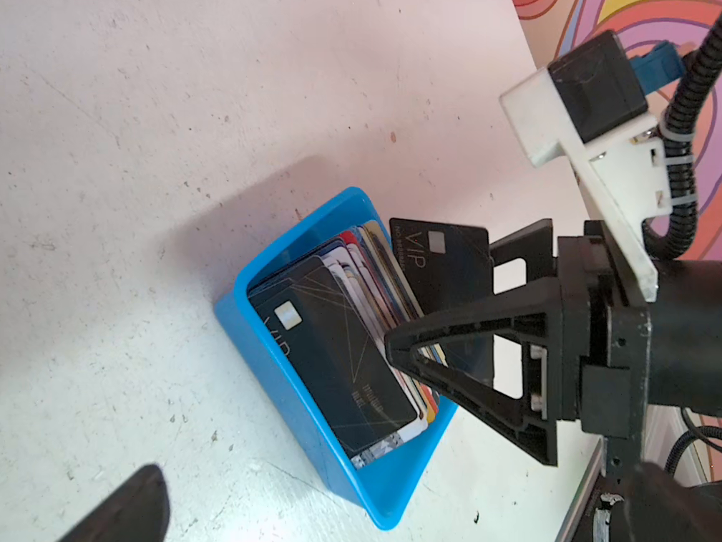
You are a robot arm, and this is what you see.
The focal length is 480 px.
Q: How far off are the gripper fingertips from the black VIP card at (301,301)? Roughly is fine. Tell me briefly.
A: Around 13 cm to the black VIP card at (301,301).
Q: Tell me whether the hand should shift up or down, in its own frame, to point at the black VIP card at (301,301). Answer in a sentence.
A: For pointing at the black VIP card at (301,301), the required vertical shift in gripper coordinates is down.
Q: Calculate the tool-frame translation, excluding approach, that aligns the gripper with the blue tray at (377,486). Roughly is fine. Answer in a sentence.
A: The sideways and vertical offset from the gripper's axis to the blue tray at (377,486) is 1 cm left and 12 cm down.
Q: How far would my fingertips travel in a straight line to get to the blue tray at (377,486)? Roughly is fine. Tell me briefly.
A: My estimate: 15 cm.
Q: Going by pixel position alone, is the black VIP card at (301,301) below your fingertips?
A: No.
